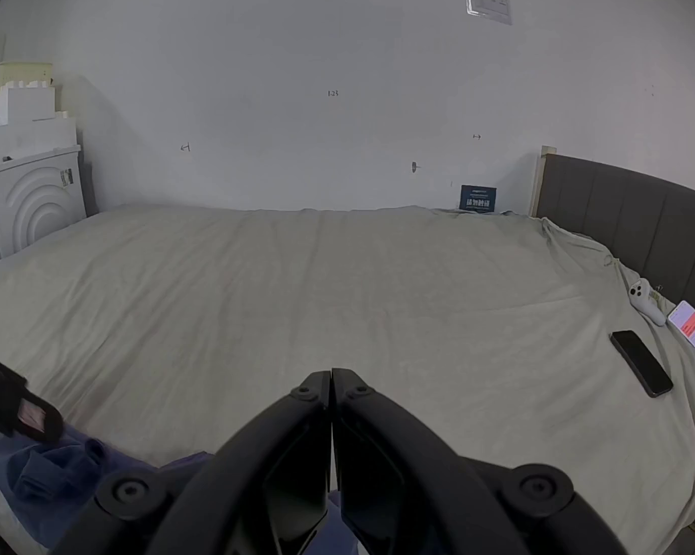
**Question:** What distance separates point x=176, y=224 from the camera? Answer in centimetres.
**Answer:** About 82.9 cm

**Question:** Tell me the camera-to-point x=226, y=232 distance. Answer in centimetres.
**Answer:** About 78.1 cm

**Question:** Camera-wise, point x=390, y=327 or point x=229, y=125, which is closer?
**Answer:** Point x=390, y=327

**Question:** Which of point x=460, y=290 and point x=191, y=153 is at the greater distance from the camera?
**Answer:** Point x=191, y=153

